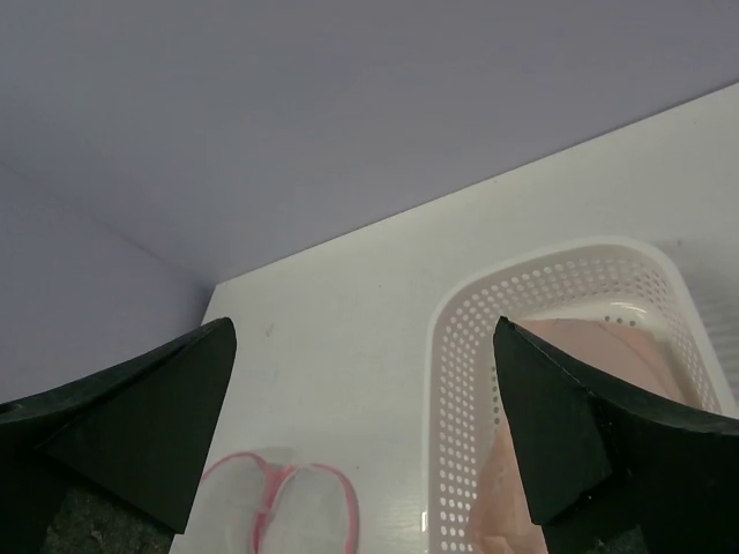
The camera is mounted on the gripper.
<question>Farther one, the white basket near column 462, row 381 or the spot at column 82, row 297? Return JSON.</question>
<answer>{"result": "spot at column 82, row 297"}</answer>
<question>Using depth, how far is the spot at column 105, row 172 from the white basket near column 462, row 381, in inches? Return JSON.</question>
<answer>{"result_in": 27.9}</answer>
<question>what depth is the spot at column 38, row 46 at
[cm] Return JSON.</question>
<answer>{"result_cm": 60.2}</answer>
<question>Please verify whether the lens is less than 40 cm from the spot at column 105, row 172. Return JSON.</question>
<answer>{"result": false}</answer>
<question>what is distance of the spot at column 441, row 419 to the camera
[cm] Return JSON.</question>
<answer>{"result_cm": 44.2}</answer>
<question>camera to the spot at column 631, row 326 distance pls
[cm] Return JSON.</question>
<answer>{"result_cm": 44.3}</answer>
